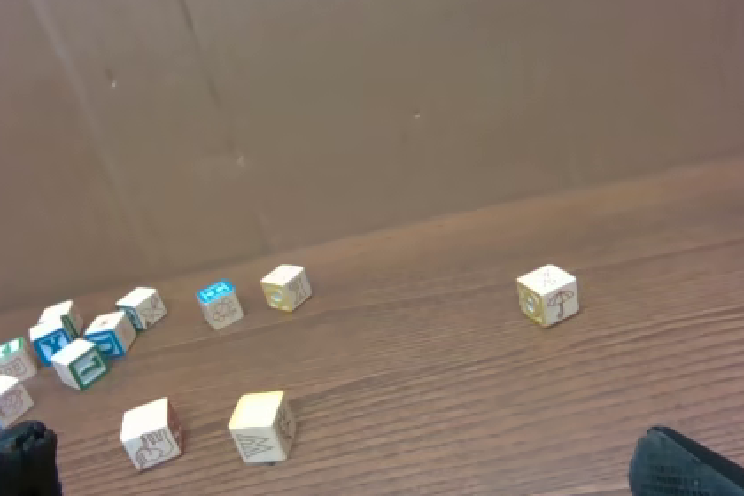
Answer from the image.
closer to gripper tips (the pale wooden cube near (x=263, y=424), the whitish cube near (x=286, y=287)): the pale wooden cube
